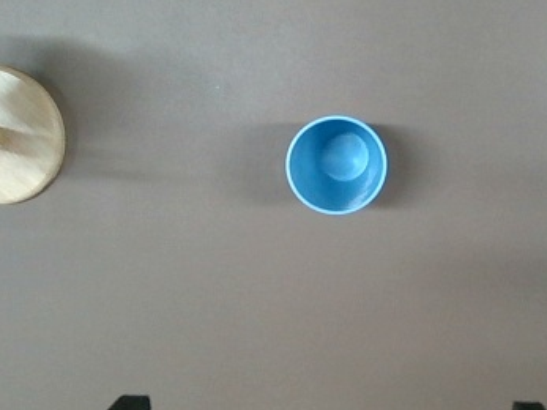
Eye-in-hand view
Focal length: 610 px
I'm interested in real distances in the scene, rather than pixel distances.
Tell me how far it is between pixel <450, 243> and pixel <459, 100>. A rough figure will do.
Answer: I'd say 139 millimeters.
Depth of pixel <276, 3> from the viewer? A rough figure will do.
Answer: Pixel <276, 3> sits about 572 millimeters away.
What's the range from the camera to pixel <333, 0>? A rough figure will do.
Answer: Close to 563 millimeters.
Kindly provide the distance between pixel <325, 26> and pixel <276, 3>. A rough figure will do.
Answer: Straight line: 49 millimeters.
What's the distance from my viewpoint to pixel <369, 92>? A rough figure will do.
Answer: 570 millimeters or so.
How far does the camera sit from pixel <13, 79>? A rough figure will do.
Answer: 612 millimeters, roughly.
How much distance separates the camera from pixel <459, 100>? A rough figure will do.
Answer: Maybe 557 millimeters.
For this image, determine the depth of pixel <325, 26>. A rough figure will do.
Answer: It's 568 millimeters away.
